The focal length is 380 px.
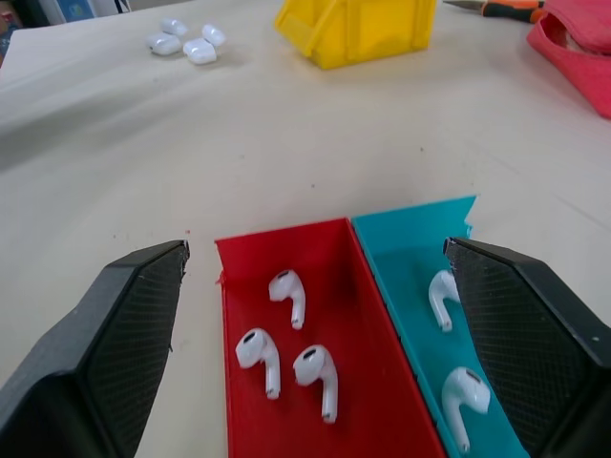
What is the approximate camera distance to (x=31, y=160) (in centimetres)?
32.8

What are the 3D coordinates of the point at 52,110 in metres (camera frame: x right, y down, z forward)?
(-0.266, -0.127, 0.400)

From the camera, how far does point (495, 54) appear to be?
41.4cm

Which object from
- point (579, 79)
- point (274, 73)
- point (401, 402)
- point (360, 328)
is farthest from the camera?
point (274, 73)

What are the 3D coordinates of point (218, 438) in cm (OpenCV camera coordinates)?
(-3.3, 8.6, 15.2)

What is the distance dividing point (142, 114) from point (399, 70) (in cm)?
27.3

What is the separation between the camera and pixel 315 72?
16.51 inches

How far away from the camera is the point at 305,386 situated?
16.6cm

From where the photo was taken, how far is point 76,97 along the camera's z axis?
0.42 metres

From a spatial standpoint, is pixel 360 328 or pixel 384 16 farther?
pixel 384 16

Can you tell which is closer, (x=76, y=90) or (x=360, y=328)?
(x=360, y=328)

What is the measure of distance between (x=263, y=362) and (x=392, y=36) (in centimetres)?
38.5

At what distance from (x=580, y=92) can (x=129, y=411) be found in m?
0.42

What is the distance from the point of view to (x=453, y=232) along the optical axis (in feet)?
0.70

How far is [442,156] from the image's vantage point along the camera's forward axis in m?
0.28

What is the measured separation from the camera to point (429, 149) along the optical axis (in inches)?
11.40

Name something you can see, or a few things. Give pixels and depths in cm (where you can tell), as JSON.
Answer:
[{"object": "blue tray", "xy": [401, 248]}, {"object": "red tray", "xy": [336, 286], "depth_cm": 20.2}]

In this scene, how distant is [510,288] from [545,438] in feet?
0.09
